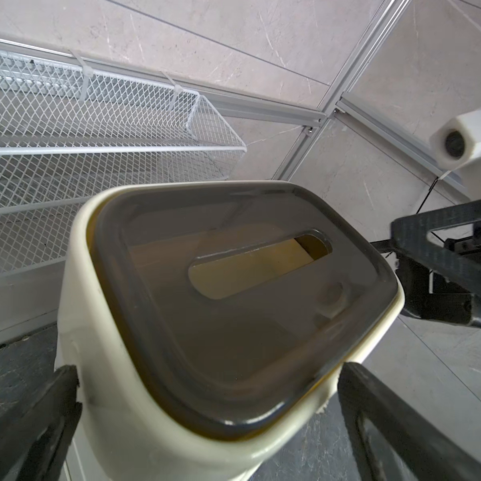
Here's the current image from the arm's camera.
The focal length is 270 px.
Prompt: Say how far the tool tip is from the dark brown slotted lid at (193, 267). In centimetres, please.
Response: 4.4 cm

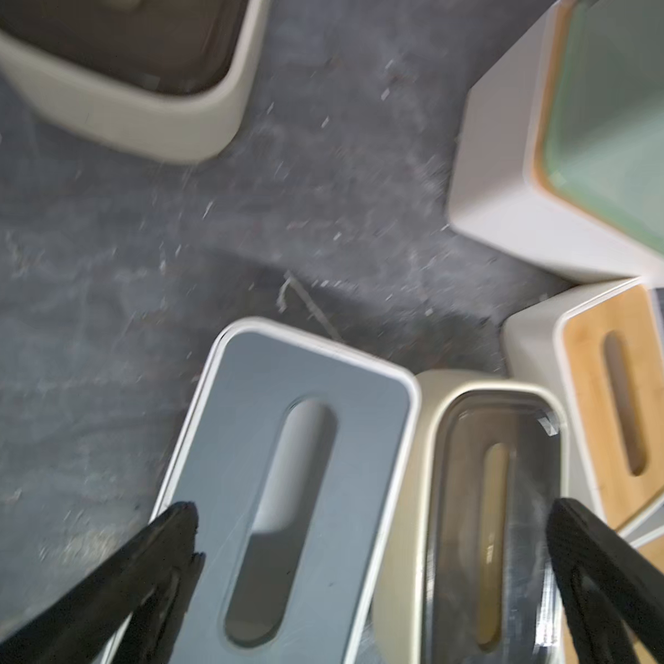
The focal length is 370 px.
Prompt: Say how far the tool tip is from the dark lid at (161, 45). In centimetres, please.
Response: 21.4 cm

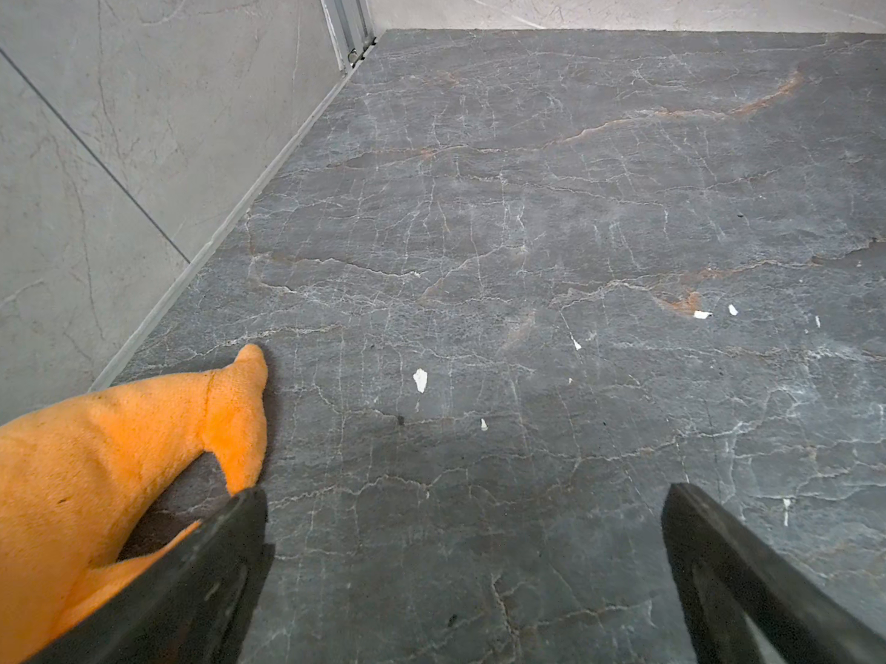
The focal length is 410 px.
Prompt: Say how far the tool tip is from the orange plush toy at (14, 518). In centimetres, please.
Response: 12.2 cm

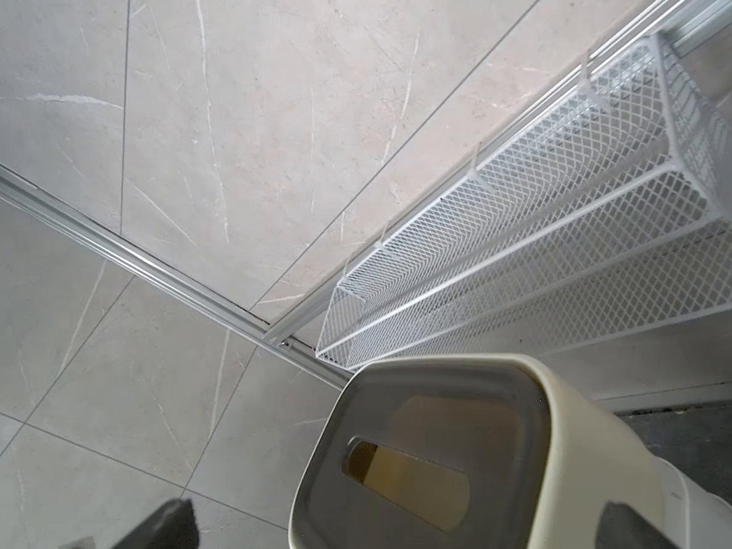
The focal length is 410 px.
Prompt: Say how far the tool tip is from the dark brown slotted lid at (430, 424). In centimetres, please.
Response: 10.4 cm

